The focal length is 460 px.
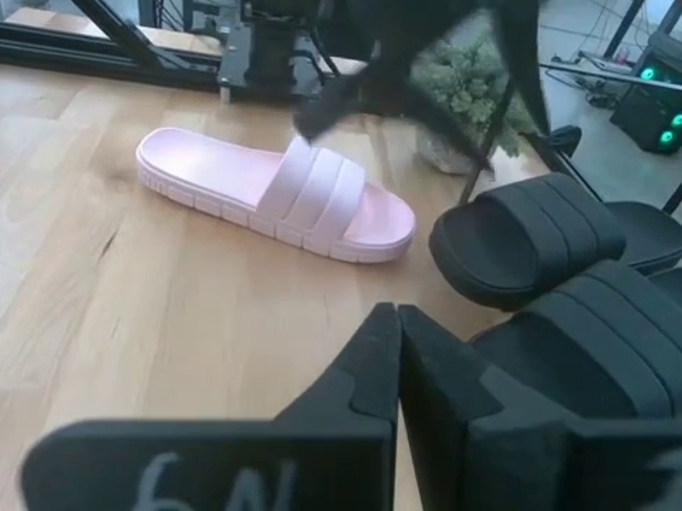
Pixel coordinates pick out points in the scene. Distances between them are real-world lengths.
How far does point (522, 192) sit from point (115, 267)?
1.005 feet

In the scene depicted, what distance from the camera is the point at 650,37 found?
3225 mm

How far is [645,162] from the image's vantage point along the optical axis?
9.324 feet

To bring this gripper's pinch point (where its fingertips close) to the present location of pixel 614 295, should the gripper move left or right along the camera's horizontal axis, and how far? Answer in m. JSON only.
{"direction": "right", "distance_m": 0.140}

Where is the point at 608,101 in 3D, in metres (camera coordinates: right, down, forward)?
(2.044, -1.175, 3.409)

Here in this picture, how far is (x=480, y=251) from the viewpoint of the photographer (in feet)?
1.036

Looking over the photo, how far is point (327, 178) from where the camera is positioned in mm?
379

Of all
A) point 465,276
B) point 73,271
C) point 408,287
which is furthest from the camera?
point 408,287

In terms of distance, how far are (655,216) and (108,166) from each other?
49.3cm

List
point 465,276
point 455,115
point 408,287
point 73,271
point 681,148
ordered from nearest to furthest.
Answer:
point 465,276 < point 73,271 < point 408,287 < point 455,115 < point 681,148

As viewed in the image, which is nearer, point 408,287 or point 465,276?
point 465,276

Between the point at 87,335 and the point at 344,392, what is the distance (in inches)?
11.45

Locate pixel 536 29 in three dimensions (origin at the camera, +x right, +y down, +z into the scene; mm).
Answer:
(98, -114, 225)

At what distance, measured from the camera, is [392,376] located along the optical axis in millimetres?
68

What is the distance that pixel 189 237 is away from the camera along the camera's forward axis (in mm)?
383

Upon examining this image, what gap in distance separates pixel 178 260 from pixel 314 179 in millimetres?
124

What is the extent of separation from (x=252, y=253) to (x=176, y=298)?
0.240 ft

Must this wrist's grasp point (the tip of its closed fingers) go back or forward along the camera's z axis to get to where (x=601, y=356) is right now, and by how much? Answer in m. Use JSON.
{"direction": "forward", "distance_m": 0.123}

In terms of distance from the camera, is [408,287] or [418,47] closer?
[418,47]

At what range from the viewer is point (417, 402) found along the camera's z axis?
86 millimetres

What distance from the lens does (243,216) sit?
0.392 m

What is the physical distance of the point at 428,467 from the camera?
0.080m

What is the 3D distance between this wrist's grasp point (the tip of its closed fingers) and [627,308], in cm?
20.1

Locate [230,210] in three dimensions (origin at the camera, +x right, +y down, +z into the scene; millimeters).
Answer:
(-92, -38, 391)

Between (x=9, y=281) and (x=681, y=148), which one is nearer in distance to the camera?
(x=9, y=281)

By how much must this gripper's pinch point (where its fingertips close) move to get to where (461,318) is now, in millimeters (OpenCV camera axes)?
(82, 33, 259)

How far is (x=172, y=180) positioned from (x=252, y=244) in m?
0.085
